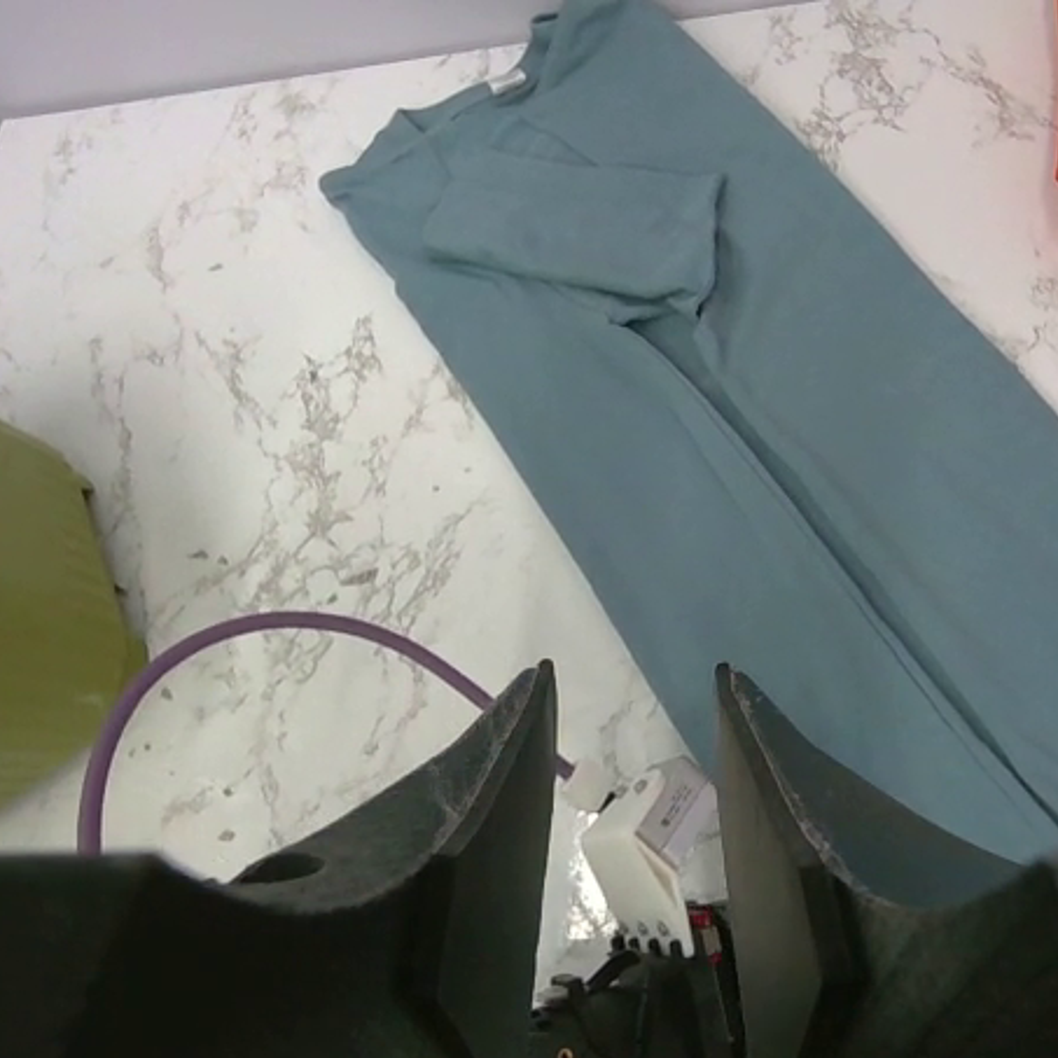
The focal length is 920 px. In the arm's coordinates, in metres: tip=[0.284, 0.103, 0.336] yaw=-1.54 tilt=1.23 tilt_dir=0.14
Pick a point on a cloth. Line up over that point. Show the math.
Cloth: pixel (795, 472)
Going straight down, the gripper lands at: (833, 820)
Gap right in the image ≈ -0.005 m
Gap up in the image ≈ 0.181 m
Image right, in the arm's axes = (cos(yaw), sin(yaw)) = (cos(-1.54), sin(-1.54)) = (0.031, -1.000)
Image up, in the arm's axes = (-sin(yaw), cos(yaw)) = (1.000, 0.031)
Move = gap right · image right + gap up · image up = -0.005 · (0.031, -1.000) + 0.181 · (1.000, 0.031) = (0.181, 0.011) m
Target = tip + move = (0.284, 0.103) + (0.181, 0.011) = (0.465, 0.114) m
Length of the move = √(0.181² + 0.011²) = 0.181 m
Lined up before moving (within 0.02 m)? 0.181 ≥ 0.02, so no
